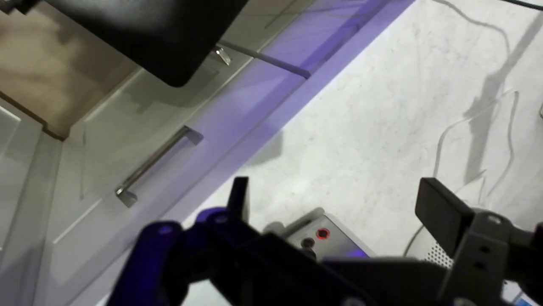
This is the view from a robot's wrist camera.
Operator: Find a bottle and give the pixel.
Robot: bottle not found
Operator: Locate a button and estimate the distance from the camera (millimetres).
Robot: (323, 233), 379 mm
